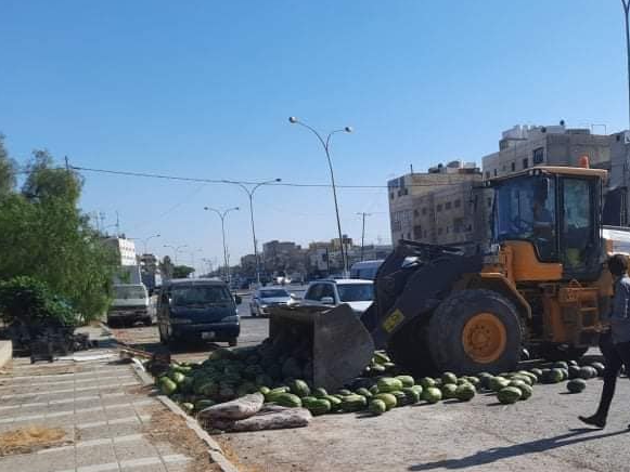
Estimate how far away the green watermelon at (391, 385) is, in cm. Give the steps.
Edges: (376, 384), (403, 384)
Physical size ≈ 32.7 cm
Size in the image = 403 - 376 = 27 px
Focal length ≈ 690 px
Depth = focal length * physical size / size in the image = 690 * 32.7 / 27 = 835.7 cm
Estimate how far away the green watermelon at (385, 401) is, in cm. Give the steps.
Edges: (369, 403), (397, 403)
Physical size ≈ 32.4 cm
Size in the image = 397 - 369 = 28 px
Depth = focal length * physical size / size in the image = 690 * 32.4 / 28 = 798.4 cm
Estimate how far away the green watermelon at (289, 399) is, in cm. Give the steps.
Edges: (277, 398), (301, 403)
Physical size ≈ 30.1 cm
Size in the image = sqrt((301 - 277)^2 + (403 - 398)^2) = 25 px
Depth = focal length * physical size / size in the image = 690 * 30.1 / 25 = 830.8 cm
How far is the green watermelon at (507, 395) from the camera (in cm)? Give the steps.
Edges: (496, 394), (522, 394)
Physical size ≈ 30.3 cm
Size in the image = 522 - 496 = 26 px
Depth = focal length * physical size / size in the image = 690 * 30.3 / 26 = 804.1 cm
